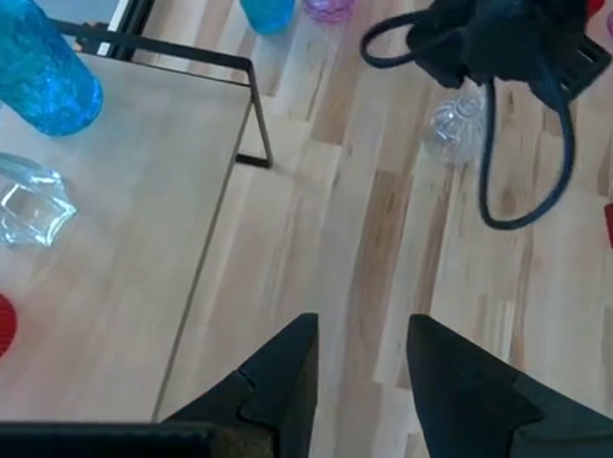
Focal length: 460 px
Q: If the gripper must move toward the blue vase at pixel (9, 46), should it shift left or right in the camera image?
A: left
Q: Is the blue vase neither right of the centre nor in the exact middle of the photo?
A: yes
